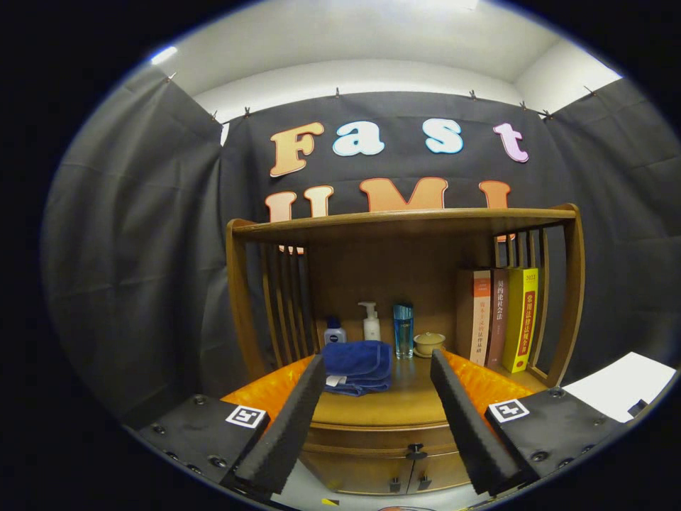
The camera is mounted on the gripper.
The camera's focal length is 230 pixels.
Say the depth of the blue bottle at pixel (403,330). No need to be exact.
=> roughly 0.57 meters
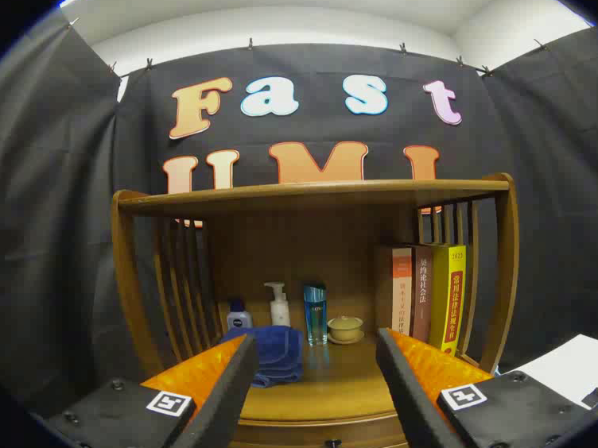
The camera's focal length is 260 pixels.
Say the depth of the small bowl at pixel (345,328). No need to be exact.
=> roughly 0.55 meters
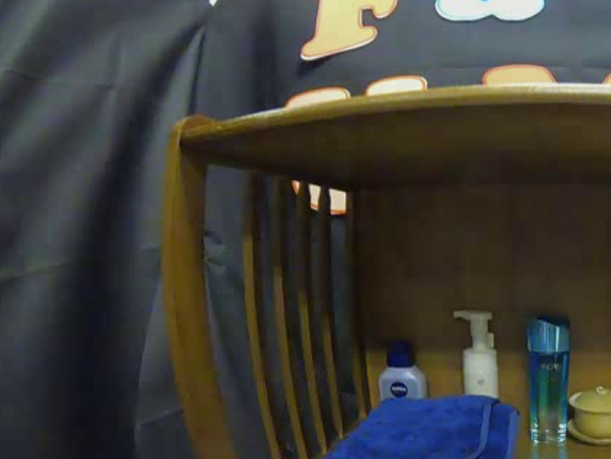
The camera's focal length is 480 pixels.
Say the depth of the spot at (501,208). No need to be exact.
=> roughly 0.58 meters
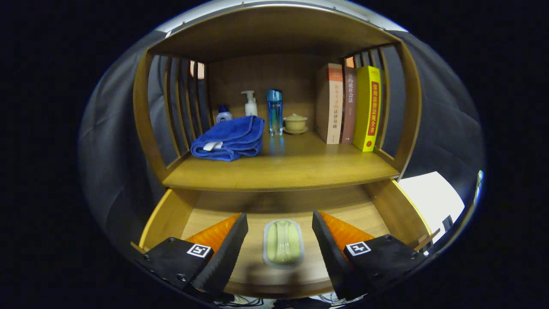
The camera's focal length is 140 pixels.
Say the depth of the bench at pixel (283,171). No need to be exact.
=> roughly 0.27 meters
